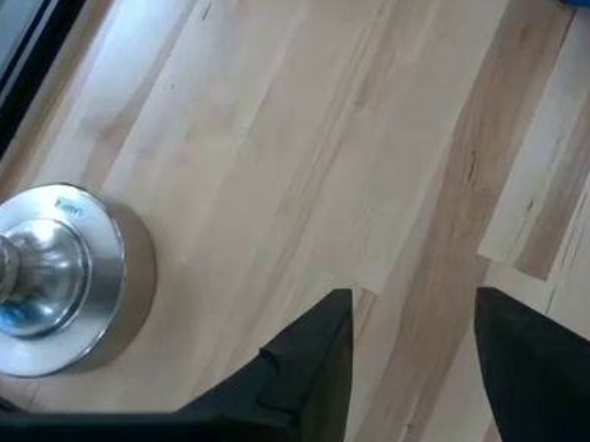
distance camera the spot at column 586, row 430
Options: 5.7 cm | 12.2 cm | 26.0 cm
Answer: 5.7 cm
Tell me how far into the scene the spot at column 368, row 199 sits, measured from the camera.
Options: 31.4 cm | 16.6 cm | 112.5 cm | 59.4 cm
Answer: 31.4 cm
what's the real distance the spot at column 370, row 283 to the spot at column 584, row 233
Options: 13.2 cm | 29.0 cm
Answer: 13.2 cm
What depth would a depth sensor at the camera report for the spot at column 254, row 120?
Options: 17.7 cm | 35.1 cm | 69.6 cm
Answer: 35.1 cm
